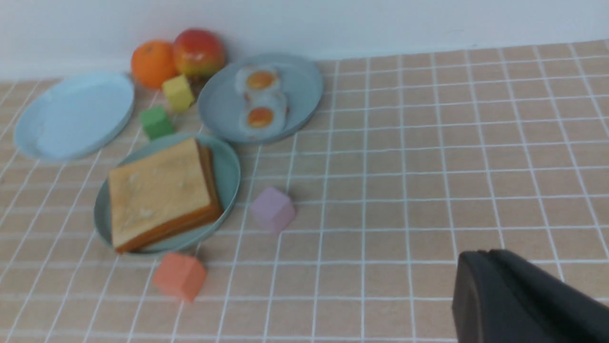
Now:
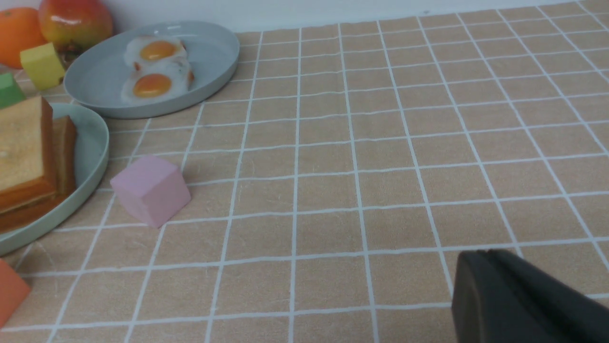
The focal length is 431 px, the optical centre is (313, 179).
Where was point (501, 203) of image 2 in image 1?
[503, 232]
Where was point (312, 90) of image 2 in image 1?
[376, 124]
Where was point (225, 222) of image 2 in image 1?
[319, 233]
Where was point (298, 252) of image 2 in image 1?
[365, 258]
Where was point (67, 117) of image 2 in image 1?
[207, 147]
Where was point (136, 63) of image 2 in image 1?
[245, 93]
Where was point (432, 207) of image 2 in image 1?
[455, 231]
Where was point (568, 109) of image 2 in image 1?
[569, 155]
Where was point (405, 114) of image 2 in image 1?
[444, 151]
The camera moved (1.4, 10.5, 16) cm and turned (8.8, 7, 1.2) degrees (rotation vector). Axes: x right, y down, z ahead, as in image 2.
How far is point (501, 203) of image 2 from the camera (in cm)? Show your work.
Same point in image 1: (503, 232)
Lens distortion: small
Without the rotation = (503, 232) rotated by (-8.8, -7, -1.2) degrees = (449, 294)
Disparity in y = 294 - 203 = 91 px
Pixels from centre = 294 - 179 = 115 px
Depth = (focal length * move down - pixels from centre * move ahead) / disparity = (431 * 10.5 - 115 * 16) / 91 = (4525.5 - 1840) / 91 = 2685.5 / 91 = 29.5 cm
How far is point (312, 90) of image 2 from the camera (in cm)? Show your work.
Same point in image 1: (376, 124)
Lens distortion: small
Without the rotation = (376, 124) rotated by (-8.8, -7, -1.2) degrees = (322, 190)
Disparity in y = 190 - 90 = 100 px
Pixels from centre = 190 - 179 = 11 px
Depth = (focal length * move down - pixels from centre * move ahead) / disparity = (431 * 10.5 - 11 * 16) / 100 = (4525.5 - 176) / 100 = 4349.5 / 100 = 43.5 cm
